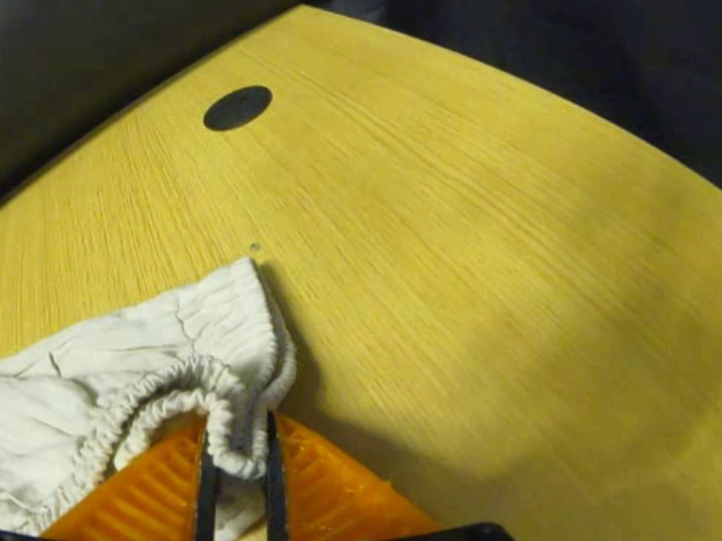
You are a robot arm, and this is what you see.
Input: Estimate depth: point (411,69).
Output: 27.0 cm
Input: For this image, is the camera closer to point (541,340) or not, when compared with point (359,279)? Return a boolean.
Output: true
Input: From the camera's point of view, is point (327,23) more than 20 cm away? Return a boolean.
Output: true
